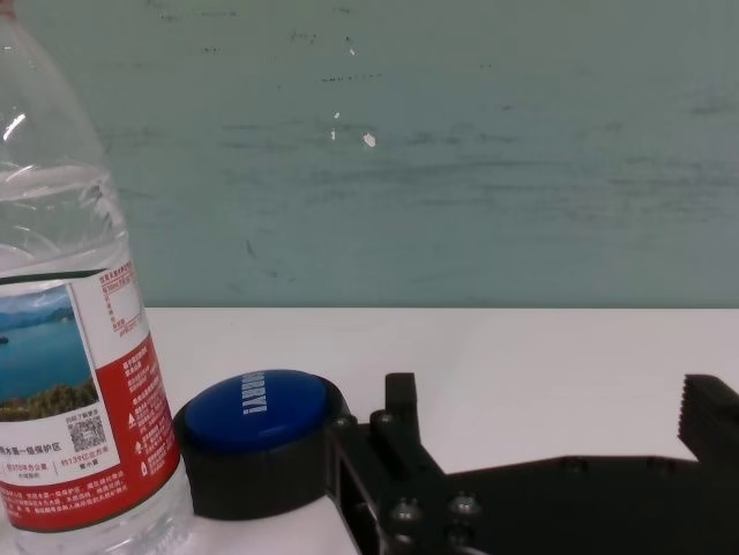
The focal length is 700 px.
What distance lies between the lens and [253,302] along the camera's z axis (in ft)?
1.806

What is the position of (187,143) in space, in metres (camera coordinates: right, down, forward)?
(-0.142, -0.106, 0.520)

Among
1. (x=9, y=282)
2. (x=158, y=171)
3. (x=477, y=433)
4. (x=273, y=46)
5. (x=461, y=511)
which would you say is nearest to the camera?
(x=461, y=511)

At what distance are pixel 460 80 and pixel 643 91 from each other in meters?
0.111

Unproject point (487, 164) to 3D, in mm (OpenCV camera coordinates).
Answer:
(72, -81, 464)

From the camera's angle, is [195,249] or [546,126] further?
[195,249]

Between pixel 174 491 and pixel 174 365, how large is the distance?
202 mm

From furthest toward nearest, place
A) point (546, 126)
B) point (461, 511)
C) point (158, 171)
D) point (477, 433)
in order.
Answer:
point (158, 171)
point (546, 126)
point (477, 433)
point (461, 511)

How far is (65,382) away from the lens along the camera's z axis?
223mm

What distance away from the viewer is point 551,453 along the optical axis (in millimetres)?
318

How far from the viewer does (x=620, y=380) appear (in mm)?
376

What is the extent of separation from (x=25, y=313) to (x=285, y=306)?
0.331 m

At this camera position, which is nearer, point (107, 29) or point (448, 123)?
point (448, 123)

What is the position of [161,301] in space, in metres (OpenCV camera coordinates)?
(-0.179, 0.012, 0.574)

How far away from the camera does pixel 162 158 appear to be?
0.530 m

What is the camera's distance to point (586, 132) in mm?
440

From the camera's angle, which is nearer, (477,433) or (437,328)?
(477,433)

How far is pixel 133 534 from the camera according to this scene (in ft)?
0.810

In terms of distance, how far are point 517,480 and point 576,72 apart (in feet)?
1.221

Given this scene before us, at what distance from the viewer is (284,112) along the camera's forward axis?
19.33 inches

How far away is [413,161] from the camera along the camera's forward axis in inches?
18.77

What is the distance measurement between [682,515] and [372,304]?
42.4cm

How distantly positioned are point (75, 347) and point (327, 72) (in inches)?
11.99
